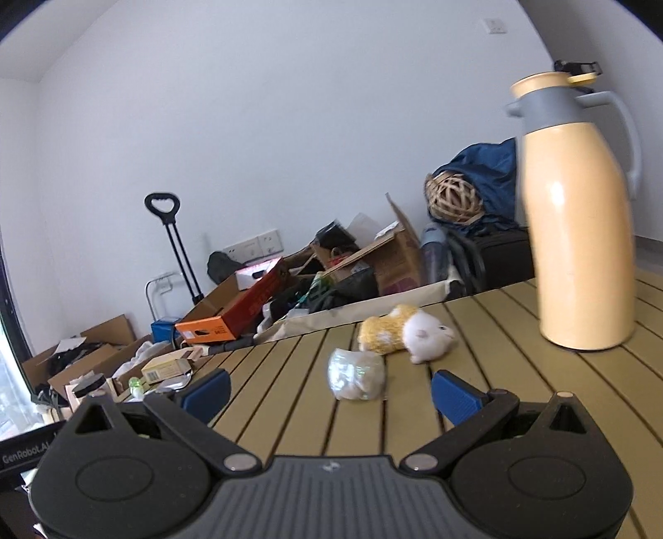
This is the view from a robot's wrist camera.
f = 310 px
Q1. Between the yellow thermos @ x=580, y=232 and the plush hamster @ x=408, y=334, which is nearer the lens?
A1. yellow thermos

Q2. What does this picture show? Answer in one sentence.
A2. A robot gripper with blue-padded fingers faces a slatted table holding a small plush animal, a shiny clear-wrapped item and a pale orange jug, with open cardboard boxes and clutter against a white wall behind.

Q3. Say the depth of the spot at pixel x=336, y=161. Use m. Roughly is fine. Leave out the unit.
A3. 1.09

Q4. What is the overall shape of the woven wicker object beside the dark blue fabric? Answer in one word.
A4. Round

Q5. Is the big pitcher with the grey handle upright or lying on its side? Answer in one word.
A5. Upright

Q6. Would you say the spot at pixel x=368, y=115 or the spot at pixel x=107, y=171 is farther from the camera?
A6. spot at pixel x=107, y=171

